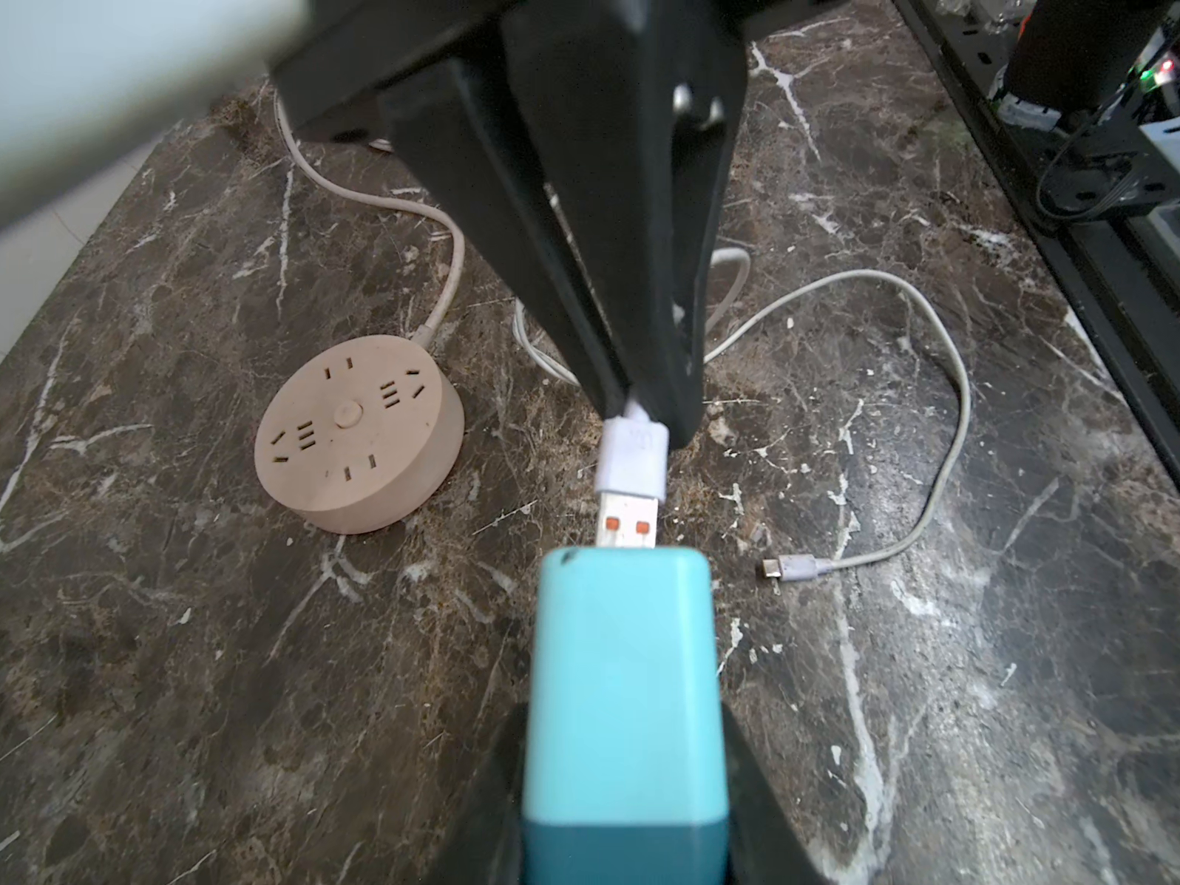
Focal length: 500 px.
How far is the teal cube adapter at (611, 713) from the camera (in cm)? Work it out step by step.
True size ≈ 2.6 cm
Endpoints: (528, 713), (721, 713)
Apparent size = 721 − 528 = 193 px
Distance = focal length × true size ÷ apparent size = 500 × 2.6 ÷ 193 = 6.7 cm
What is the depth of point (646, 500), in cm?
10.0
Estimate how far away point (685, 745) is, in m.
0.064
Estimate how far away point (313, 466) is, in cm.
24.4
